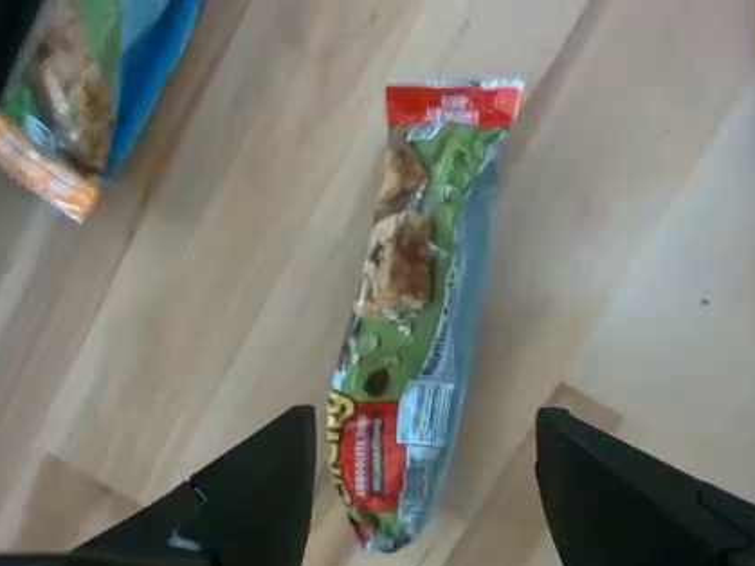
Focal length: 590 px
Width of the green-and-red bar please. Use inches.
1.2 inches
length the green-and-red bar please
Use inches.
4.8 inches
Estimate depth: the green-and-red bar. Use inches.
5.8 inches
